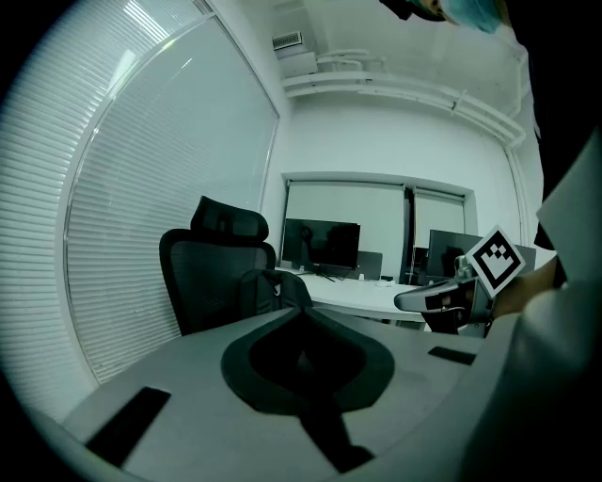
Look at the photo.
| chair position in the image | (212,265) |
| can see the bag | yes |
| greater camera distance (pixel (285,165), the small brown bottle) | not in the image |
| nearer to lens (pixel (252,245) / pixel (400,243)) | pixel (252,245) |
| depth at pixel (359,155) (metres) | 1.36 |
